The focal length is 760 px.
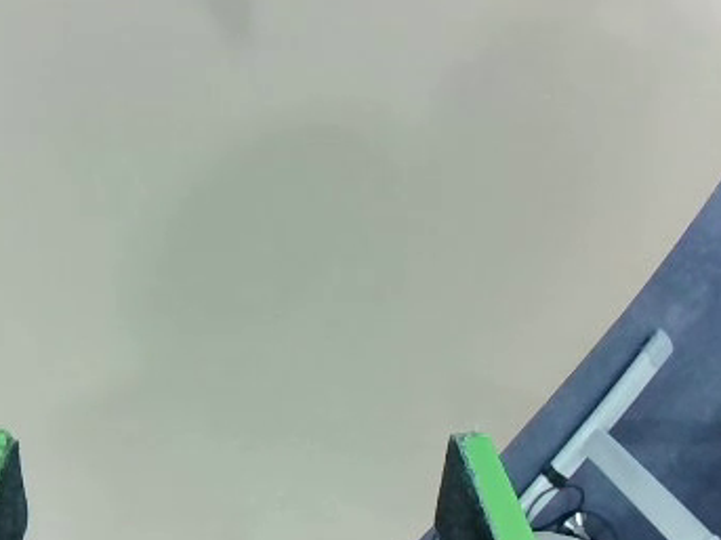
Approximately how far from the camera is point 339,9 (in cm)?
25.2

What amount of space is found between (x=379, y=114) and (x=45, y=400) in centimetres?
16.1

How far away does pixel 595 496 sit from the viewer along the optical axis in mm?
1515

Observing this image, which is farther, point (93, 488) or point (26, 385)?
point (93, 488)

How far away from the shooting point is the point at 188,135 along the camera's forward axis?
0.819 feet

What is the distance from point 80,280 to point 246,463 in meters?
0.10

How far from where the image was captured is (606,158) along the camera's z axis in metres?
0.30

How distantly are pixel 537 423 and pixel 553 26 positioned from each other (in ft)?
4.08

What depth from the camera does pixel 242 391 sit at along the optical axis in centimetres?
28.4

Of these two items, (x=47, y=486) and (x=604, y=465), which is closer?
(x=47, y=486)

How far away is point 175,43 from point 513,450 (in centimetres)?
131.8

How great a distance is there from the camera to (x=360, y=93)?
0.26 metres

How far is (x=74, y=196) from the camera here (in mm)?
244

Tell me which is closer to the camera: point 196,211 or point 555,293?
point 196,211

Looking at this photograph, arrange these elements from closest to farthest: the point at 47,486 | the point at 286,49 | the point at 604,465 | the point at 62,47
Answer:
1. the point at 62,47
2. the point at 286,49
3. the point at 47,486
4. the point at 604,465

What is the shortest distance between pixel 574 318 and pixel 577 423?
1220 millimetres

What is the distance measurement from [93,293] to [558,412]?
1.30 meters

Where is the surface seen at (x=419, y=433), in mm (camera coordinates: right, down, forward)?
(26, 68, 314)

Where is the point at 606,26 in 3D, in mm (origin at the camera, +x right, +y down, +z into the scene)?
(100, -96, 284)

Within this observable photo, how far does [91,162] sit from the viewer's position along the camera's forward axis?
0.24m

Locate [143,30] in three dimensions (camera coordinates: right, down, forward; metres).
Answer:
(-0.070, -0.079, 0.235)

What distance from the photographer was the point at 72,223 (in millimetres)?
246

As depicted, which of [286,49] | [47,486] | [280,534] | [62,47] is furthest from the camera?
[280,534]
